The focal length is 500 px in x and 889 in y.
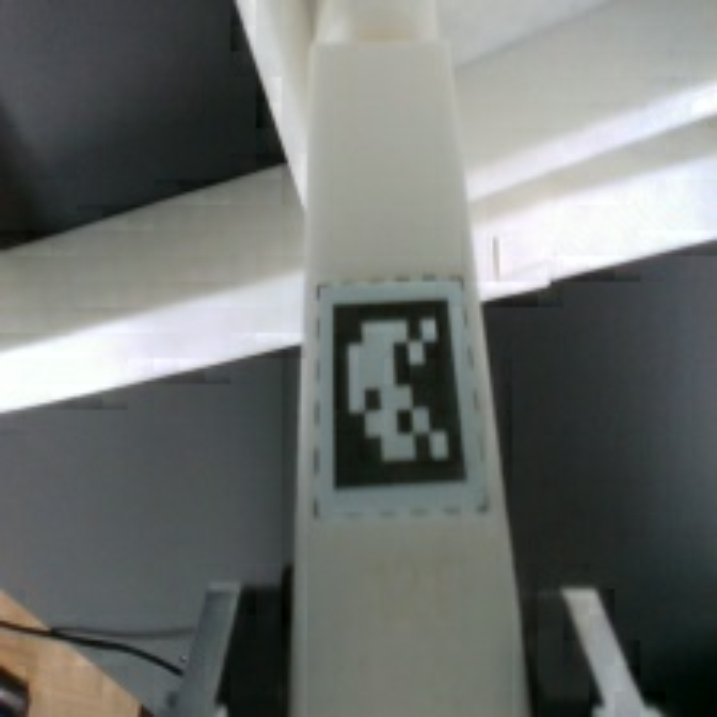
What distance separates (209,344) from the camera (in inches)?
6.77

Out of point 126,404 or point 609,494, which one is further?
point 609,494

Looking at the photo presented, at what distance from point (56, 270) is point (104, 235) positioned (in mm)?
19

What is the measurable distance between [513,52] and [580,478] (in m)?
0.168

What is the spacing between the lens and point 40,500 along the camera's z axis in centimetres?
29.9

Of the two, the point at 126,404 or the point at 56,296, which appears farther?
the point at 126,404

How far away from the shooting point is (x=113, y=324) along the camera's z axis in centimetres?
16.8

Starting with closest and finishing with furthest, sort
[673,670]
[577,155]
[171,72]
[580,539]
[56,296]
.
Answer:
[577,155] < [171,72] < [56,296] < [580,539] < [673,670]

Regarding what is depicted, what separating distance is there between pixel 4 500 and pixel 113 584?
79 mm

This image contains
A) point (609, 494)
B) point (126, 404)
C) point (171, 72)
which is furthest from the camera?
point (609, 494)

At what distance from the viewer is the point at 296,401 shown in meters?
0.244

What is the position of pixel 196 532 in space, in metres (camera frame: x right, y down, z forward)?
(-0.104, 0.063, 0.315)

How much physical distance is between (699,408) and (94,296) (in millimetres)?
261

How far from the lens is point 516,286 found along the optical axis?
0.518 ft

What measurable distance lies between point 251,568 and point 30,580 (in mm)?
162

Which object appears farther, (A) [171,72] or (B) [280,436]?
(B) [280,436]

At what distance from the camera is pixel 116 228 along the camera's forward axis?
184 millimetres

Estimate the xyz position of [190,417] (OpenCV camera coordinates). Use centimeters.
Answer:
(-8.6, 1.8, 25.3)

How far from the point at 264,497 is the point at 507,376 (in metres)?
0.143

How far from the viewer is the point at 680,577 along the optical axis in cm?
33.1

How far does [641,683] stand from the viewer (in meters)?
0.438

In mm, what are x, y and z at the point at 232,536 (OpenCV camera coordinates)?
(-82, 64, 315)

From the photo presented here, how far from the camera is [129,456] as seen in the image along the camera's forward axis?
27.1 cm
